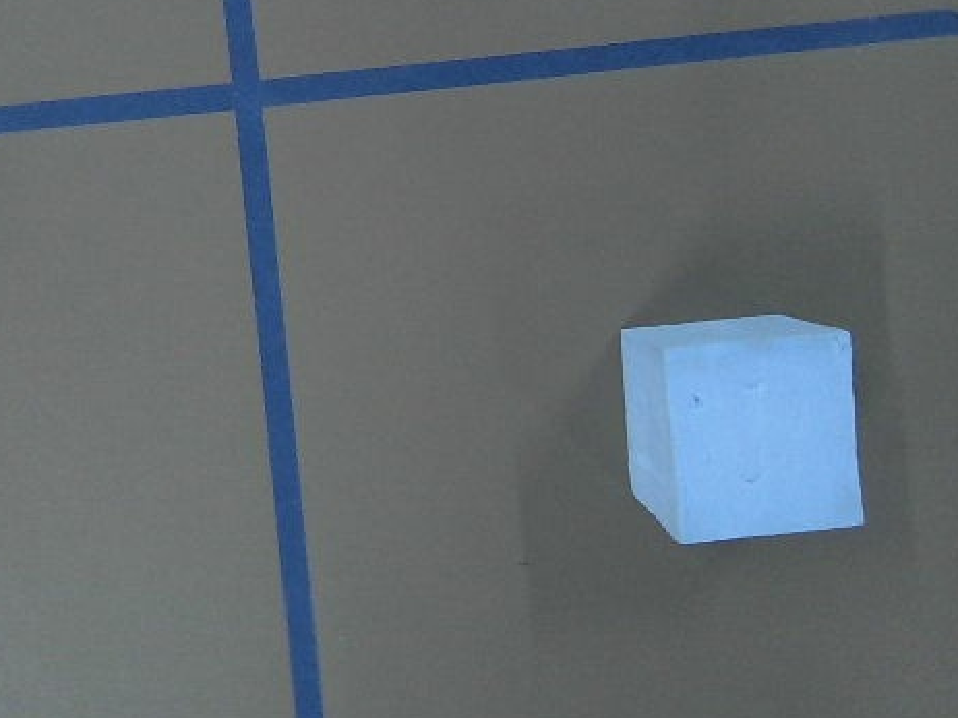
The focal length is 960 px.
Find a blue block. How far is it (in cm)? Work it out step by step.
Location: (739, 404)
Endpoints: (627, 436), (852, 420)
Size in pixels = √((852 − 627)² + (436 − 420)²) = 226 px
True size ≈ 7.6 cm
Distance from the camera = focal length × true size / size in pixels = 960 × 7.6 / 226 = 32.3 cm
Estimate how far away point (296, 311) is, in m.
0.35
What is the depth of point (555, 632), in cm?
35.9
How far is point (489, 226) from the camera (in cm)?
35.5
